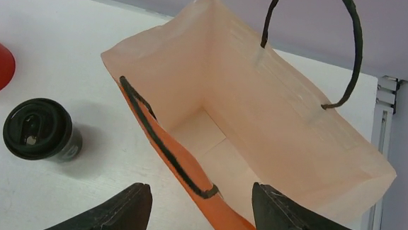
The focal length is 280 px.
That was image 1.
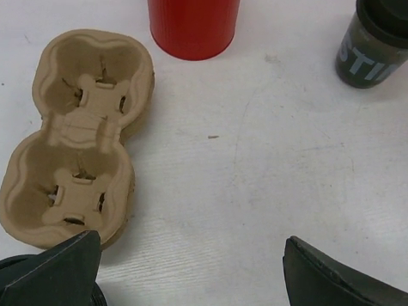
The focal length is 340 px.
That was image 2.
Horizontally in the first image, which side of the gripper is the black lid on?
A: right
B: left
B
